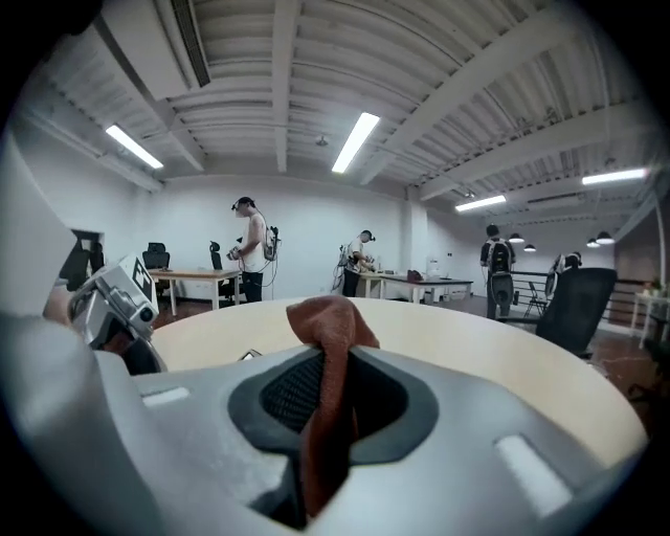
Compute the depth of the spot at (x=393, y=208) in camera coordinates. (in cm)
roughly 368.0 cm
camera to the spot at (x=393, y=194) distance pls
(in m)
roughly 3.606 m
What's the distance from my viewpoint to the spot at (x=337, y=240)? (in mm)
roughly 3328 mm
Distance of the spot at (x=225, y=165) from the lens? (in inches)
roughly 99.7 in
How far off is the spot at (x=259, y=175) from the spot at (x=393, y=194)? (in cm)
roughly 310.8 cm
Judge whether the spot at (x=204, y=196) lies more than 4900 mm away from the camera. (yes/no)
no
